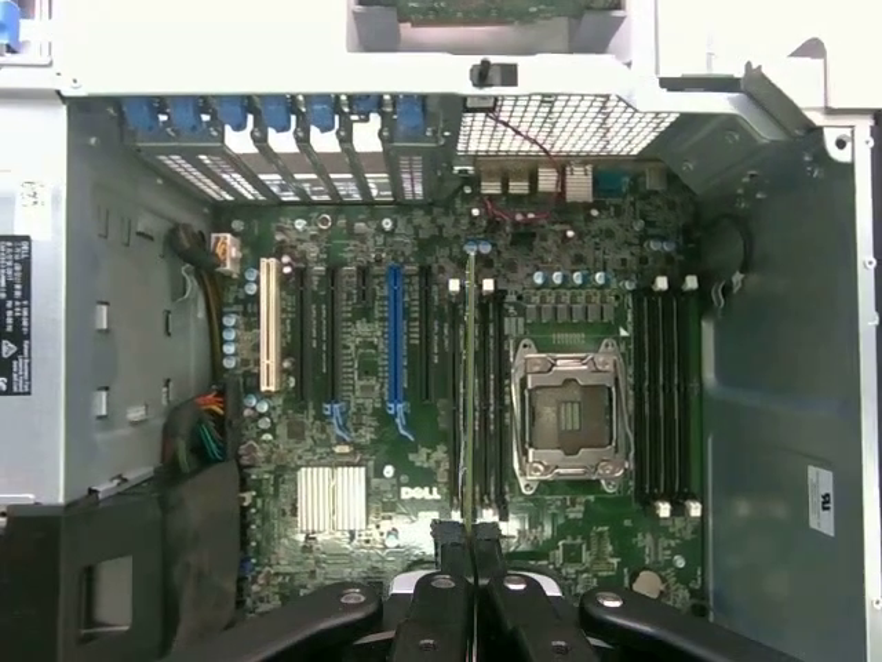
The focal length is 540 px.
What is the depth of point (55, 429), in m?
0.22
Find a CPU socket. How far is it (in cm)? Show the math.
Position in the image: (571, 426)
Edges: (569, 355), (572, 479)
Size in pixels = √((572 - 569)² + (479 - 355)²) = 124 px
True size ≈ 8.3 cm
Depth = focal length · true size / size in pixels = 540 · 8.3 / 124 = 36.1 cm
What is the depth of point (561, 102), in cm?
26.2
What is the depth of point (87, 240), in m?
0.23
